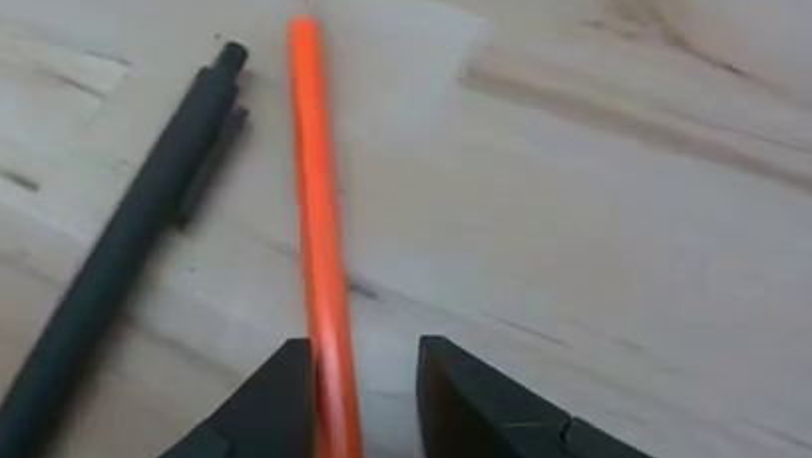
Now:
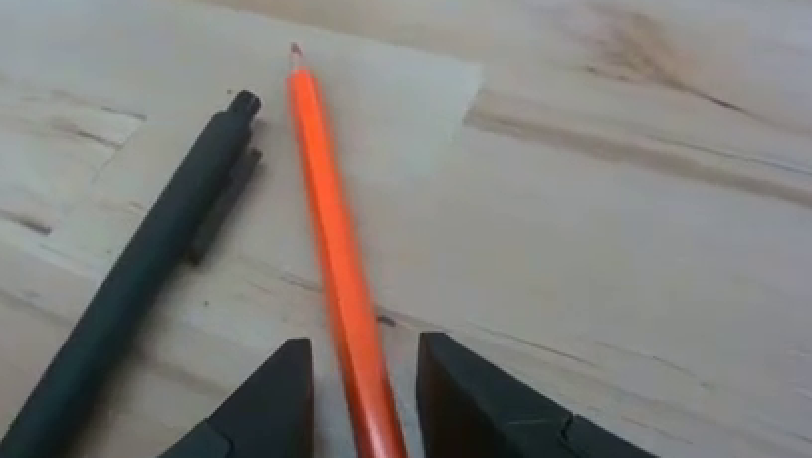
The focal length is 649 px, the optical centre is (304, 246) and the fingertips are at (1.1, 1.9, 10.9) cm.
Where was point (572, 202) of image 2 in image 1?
[560, 172]
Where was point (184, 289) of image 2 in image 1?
[171, 254]
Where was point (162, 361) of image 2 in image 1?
[150, 326]
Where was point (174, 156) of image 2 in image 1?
[161, 112]
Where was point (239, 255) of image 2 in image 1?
[227, 218]
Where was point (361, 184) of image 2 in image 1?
[352, 146]
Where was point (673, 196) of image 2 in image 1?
[665, 170]
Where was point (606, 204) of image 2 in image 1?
[595, 175]
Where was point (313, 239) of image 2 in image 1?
[297, 208]
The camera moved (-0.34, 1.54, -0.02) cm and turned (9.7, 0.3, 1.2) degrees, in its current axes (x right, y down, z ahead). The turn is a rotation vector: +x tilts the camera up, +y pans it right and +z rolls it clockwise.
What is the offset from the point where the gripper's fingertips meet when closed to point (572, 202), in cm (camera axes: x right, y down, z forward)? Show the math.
In image 1: (560, 172)
Lens distortion: small
Without the rotation = (560, 172) rotated by (-9.7, -0.3, -1.2) degrees = (554, 277)
Parallax in y = 277 - 202 = 75 px
Pixels from centre = 277 - 246 = 31 px
Depth = (focal length * move down - pixels from centre * move ahead) / parallax = (649 * 1.54 - 31 * (-0.02)) / 75 = (999.46 - (-0.62)) / 75 = 1000.08 / 75 = 13.3 cm
Right of the camera = (x - centre x) * depth / focal length = (572 - 304) * 13.3 / 649 = 5.5 cm
Down from the camera = (y - centre y) * depth / focal length = (202 - 246) * 13.3 / 649 = -0.9 cm
Offset = (right, down, depth) - fingertips = (5.5, -0.9, 13.3) - (1.1, 1.9, 10.9) = (4.4, -2.8, 2.4) cm
Is that point where the fingertips would close? no
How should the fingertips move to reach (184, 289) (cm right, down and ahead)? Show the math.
In image 1: (171, 254)
Lens distortion: small
Without the rotation = (171, 254) rotated by (-9.7, -0.3, -1.2) degrees = (167, 368)
Parallax in y = 368 - 289 = 79 px
Pixels from centre = 368 - 246 = 122 px
Depth = (focal length * move down - pixels from centre * move ahead) / parallax = (649 * 1.54 - 122 * (-0.02)) / 79 = (999.46 - (-2.44)) / 79 = 1001.9 / 79 = 12.7 cm
Right of the camera = (x - centre x) * depth / focal length = (184 - 304) * 12.7 / 649 = -2.3 cm
Down from the camera = (y - centre y) * depth / focal length = (289 - 246) * 12.7 / 649 = 0.8 cm
Offset = (right, down, depth) - fingertips = (-2.3, 0.8, 12.7) - (1.1, 1.9, 10.9) = (-3.4, -1.1, 1.8) cm
Is that point where the fingertips would close? no
